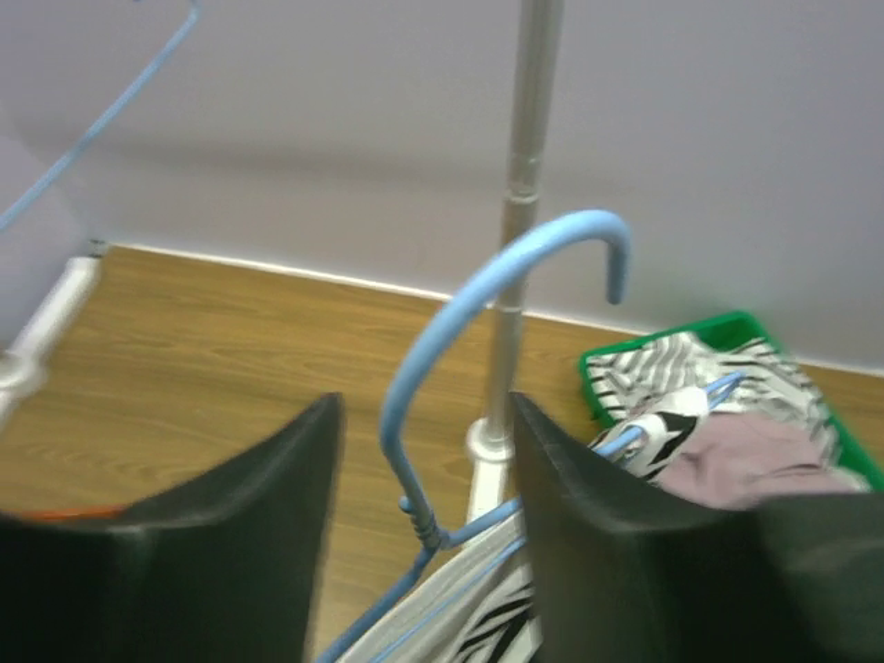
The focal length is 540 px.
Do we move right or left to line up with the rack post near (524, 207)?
right

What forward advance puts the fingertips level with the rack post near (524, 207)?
roughly 7.8 in

